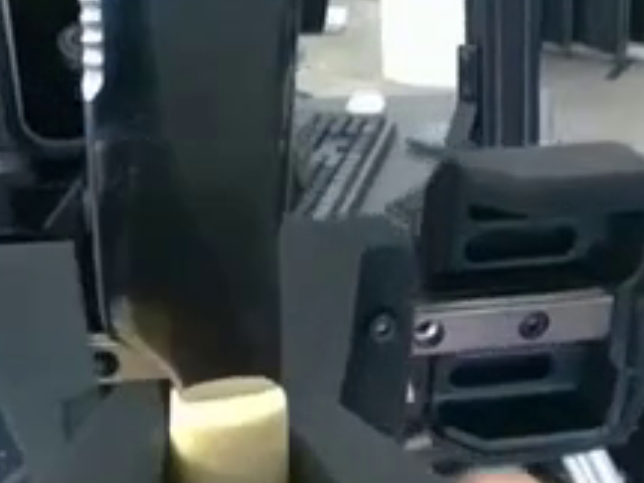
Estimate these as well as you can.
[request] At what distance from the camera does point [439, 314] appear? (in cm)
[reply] Approximately 18.6 centimeters.
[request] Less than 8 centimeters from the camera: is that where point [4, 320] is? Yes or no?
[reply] No.
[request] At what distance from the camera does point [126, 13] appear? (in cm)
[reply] Approximately 10.4 centimeters.
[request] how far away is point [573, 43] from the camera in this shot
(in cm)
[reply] Approximately 452.0 centimeters.
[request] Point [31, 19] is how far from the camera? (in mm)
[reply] Approximately 183 millimeters.
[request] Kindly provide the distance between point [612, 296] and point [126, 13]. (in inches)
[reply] Approximately 4.8 inches.
